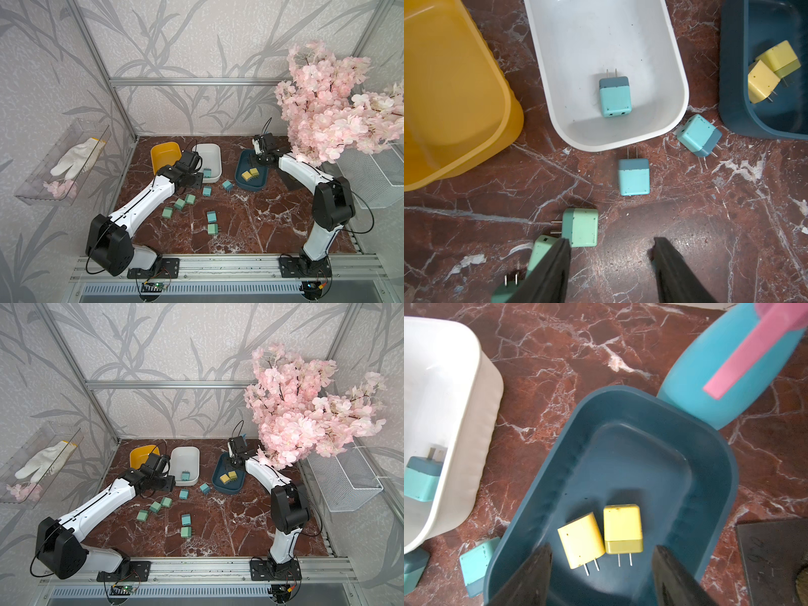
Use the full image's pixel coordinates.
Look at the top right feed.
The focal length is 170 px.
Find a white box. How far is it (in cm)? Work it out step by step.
Pixel: (681, 86)
Opposite edges: (541, 80), (678, 50)
Apparent size = sqrt((678 - 541)^2 + (80 - 50)^2) = 140 px
True size: about 16.2 cm
Depth = focal length * true size / apparent size = 170 * 16.2 / 140 = 19.7 cm
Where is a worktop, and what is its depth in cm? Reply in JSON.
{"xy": [737, 209], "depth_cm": 26.1}
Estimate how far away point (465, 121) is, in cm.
23.7
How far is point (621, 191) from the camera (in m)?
0.226
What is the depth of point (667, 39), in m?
0.210
